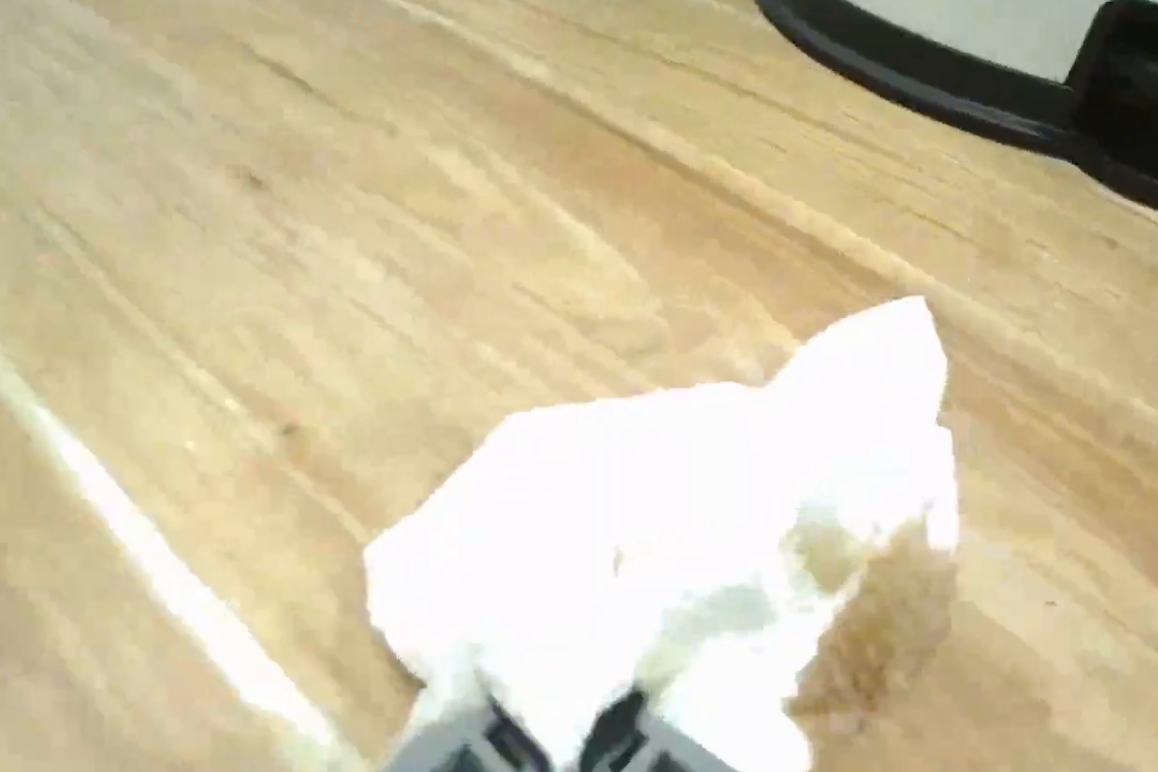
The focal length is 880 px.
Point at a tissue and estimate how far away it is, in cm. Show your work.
Position in the image: (732, 550)
Edge pixels: (409, 671), (958, 507)
Size in pixels = sqrt((958 - 409)^2 + (671 - 507)^2) = 573 px
Physical size ≈ 7.9 cm
Depth = focal length * physical size / size in pixels = 880 * 7.9 / 573 = 12.1 cm
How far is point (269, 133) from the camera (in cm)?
21.5
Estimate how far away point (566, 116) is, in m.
0.237
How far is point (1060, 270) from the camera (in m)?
0.215
